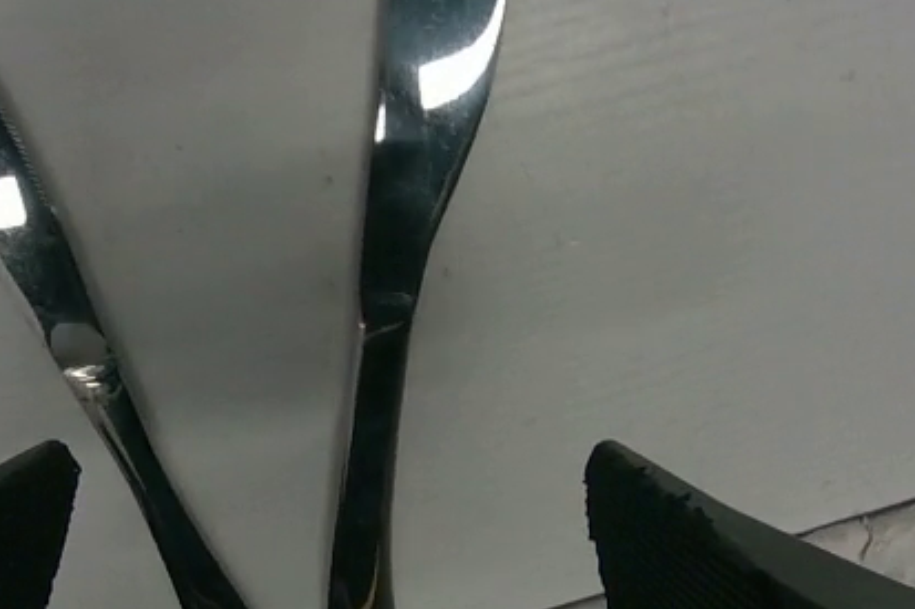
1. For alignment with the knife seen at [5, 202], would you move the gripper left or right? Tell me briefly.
Left for the knife seen at [5, 202].
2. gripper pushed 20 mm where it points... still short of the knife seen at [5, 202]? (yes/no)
Yes
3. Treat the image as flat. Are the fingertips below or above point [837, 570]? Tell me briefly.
In the image, the fingertips are above point [837, 570].
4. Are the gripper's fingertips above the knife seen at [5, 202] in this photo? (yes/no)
No.
